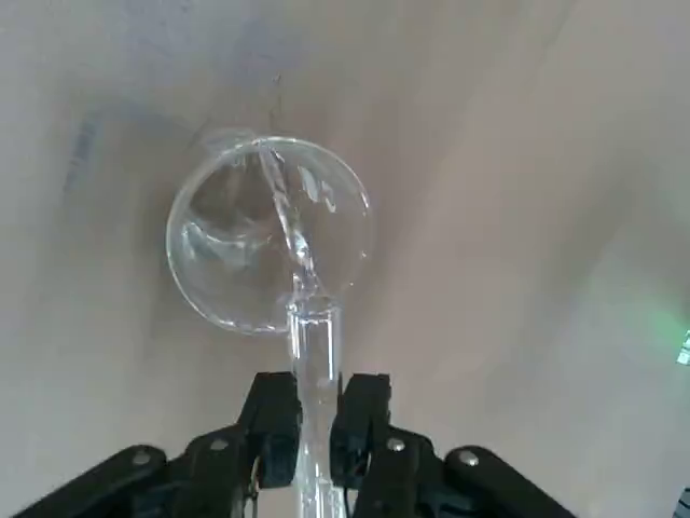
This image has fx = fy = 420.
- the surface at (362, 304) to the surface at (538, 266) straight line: 16.2 cm
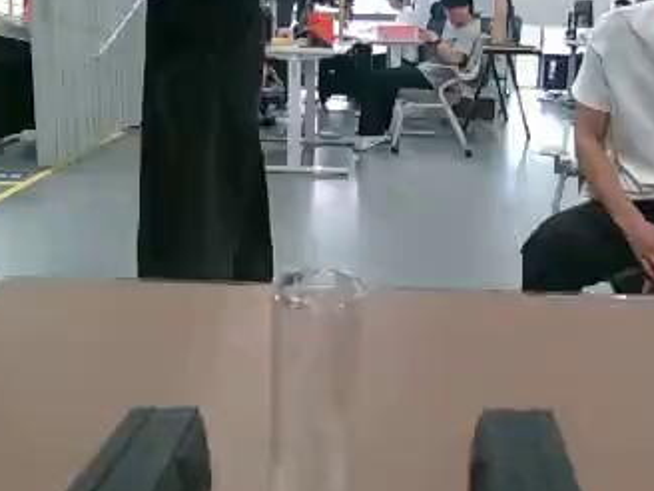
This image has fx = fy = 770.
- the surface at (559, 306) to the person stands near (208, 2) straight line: 93.9 cm
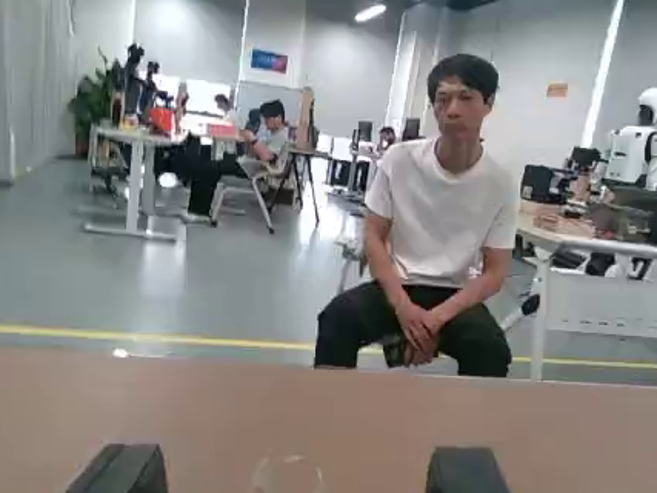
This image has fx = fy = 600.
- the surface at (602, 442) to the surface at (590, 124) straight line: 546.3 cm
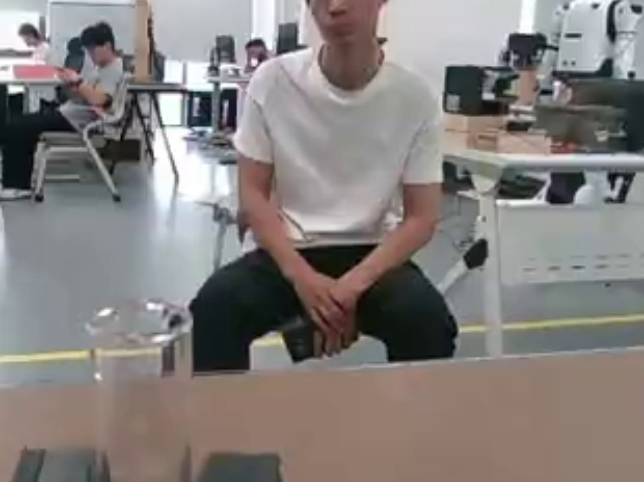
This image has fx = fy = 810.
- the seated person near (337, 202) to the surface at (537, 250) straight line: 107.4 cm
